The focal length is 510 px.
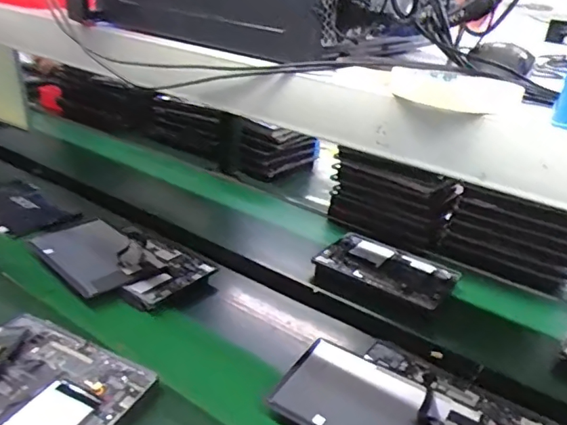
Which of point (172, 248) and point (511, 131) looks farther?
point (172, 248)

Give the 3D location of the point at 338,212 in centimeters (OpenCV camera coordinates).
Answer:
(13.3, -0.1, 123.5)

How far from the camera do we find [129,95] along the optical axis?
1.675 m

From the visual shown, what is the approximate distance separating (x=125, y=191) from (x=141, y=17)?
39.86 inches

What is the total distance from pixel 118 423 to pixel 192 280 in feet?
1.091

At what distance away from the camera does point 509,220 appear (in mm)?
1052

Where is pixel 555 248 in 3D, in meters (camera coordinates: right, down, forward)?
(0.539, 0.070, 1.009)

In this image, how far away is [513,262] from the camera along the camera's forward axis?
3.449ft

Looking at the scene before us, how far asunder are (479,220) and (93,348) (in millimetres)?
793

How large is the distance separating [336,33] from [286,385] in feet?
1.521

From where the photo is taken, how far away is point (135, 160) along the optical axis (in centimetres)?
159.5

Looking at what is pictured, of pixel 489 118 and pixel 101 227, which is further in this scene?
pixel 101 227

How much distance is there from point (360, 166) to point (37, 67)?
73.13 inches

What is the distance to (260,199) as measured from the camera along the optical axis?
4.681ft

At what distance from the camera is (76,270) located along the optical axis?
3.012 ft

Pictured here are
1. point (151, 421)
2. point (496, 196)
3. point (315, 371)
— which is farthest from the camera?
point (496, 196)

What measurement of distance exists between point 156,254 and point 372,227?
1.623ft

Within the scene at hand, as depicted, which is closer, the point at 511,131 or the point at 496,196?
the point at 511,131

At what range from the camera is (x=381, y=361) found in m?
0.765

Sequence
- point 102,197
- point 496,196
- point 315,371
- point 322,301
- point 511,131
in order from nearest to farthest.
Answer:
point 511,131 < point 315,371 < point 322,301 < point 496,196 < point 102,197

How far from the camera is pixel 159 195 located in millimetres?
1457

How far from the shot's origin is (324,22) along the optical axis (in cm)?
44.3

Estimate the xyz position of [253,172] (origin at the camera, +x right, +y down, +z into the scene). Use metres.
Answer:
(-0.088, -0.114, 1.467)
